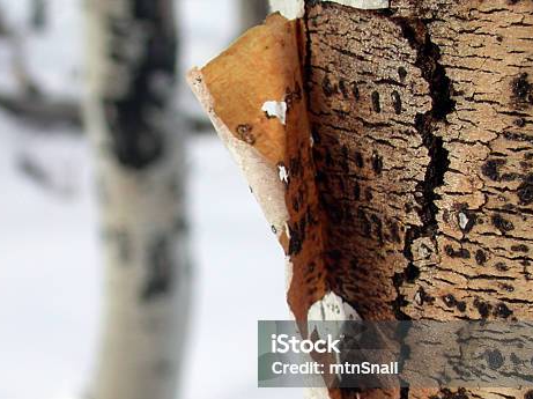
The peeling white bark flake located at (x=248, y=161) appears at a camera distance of 44.2 cm.
